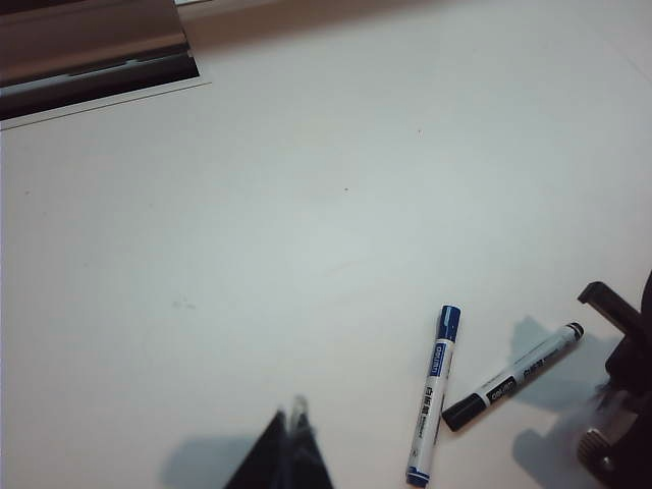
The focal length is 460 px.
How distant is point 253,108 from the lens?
53.1 cm

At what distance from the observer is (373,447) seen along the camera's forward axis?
35.3 centimetres

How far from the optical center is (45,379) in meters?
0.372

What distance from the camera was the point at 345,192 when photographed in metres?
0.475

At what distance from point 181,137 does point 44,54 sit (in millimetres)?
221

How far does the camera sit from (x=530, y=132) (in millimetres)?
524

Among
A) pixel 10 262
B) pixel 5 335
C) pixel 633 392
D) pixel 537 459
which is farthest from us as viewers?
pixel 10 262

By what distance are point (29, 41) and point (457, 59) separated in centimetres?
51.4

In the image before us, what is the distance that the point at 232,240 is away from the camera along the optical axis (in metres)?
0.441

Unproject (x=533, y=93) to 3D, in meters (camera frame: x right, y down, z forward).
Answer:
(0.238, -0.183, 0.557)

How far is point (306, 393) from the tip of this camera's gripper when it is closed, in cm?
28.9

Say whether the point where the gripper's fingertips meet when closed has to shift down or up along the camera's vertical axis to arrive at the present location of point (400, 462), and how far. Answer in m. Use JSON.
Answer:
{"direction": "down", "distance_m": 0.125}

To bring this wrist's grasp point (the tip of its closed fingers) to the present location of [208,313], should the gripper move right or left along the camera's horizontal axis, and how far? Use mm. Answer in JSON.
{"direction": "left", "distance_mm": 101}

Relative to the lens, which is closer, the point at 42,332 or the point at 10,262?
the point at 42,332

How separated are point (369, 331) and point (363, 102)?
28.0 cm

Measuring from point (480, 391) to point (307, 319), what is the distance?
15.3 cm

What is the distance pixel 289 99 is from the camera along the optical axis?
54.0 centimetres

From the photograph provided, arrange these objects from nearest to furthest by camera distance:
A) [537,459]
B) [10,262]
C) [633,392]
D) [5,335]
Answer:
[633,392] < [537,459] < [5,335] < [10,262]

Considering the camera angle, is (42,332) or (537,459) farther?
(42,332)

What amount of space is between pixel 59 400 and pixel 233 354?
0.137 metres

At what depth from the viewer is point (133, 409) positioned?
0.363 meters

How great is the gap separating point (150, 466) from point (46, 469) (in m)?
0.076

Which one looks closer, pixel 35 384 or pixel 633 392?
pixel 633 392

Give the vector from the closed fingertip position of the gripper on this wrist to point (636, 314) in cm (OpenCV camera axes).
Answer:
(19.8, 0.5, 19.6)

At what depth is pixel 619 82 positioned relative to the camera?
22.51 inches

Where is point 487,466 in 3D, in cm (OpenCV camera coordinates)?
(11.5, 16.6, 34.9)

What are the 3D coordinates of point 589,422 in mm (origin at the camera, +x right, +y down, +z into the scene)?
(201, 140, 367)
